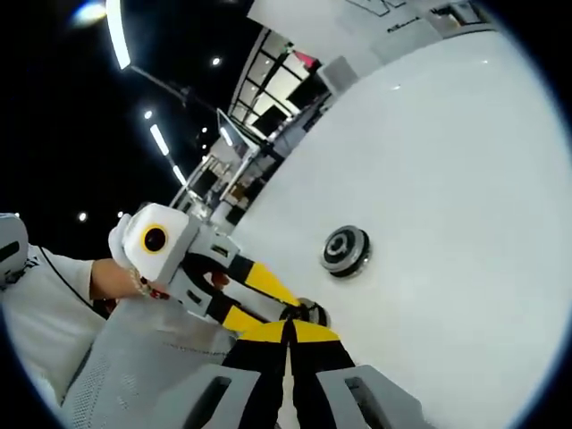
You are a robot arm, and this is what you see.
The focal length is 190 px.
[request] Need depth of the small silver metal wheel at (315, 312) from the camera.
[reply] Close to 5.0 in.
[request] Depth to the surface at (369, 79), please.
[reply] The surface at (369, 79) sits about 23.7 in away.
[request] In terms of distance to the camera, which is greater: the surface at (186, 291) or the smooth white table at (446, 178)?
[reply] I think the surface at (186, 291).
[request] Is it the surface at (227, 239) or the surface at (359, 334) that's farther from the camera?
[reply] The surface at (227, 239) is deeper.
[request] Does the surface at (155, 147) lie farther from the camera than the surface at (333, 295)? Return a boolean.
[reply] true
